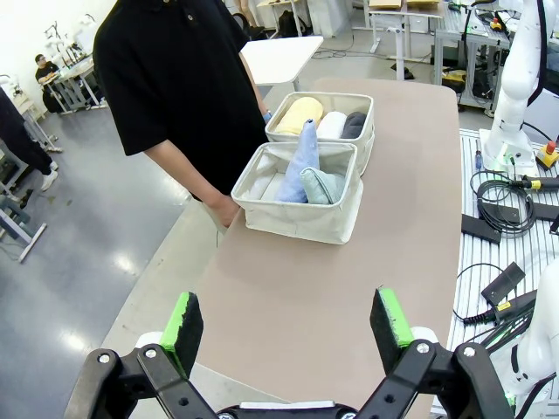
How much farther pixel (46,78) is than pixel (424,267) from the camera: 123 in.
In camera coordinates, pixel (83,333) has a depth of 71 in.
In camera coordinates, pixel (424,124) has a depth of 38 in.
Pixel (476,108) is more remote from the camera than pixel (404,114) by 53 in.
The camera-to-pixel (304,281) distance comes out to 28 in.
